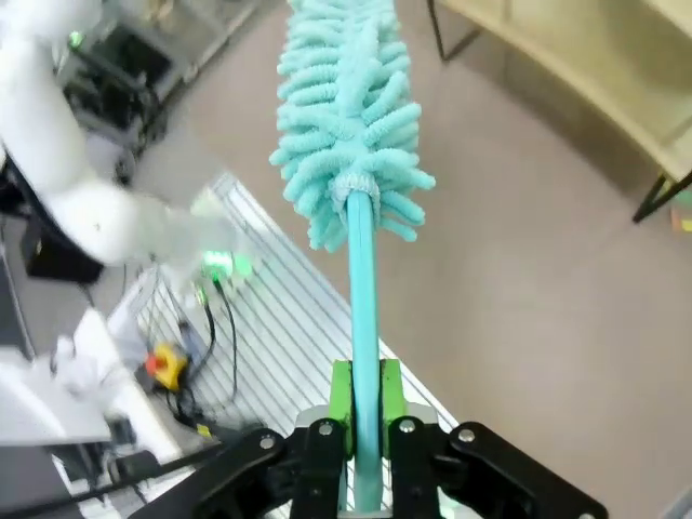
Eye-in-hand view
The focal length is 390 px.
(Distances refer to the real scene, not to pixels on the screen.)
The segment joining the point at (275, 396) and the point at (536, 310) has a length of 0.53 m.
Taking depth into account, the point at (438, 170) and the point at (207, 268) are 0.49 m apart.
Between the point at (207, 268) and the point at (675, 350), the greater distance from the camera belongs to the point at (207, 268).
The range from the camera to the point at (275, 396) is 0.77 m.
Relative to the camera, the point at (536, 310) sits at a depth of 0.50 m.
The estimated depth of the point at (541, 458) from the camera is 0.47 m.
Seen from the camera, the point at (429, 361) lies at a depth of 0.54 m.
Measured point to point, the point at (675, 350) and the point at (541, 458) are 0.26 m apart.
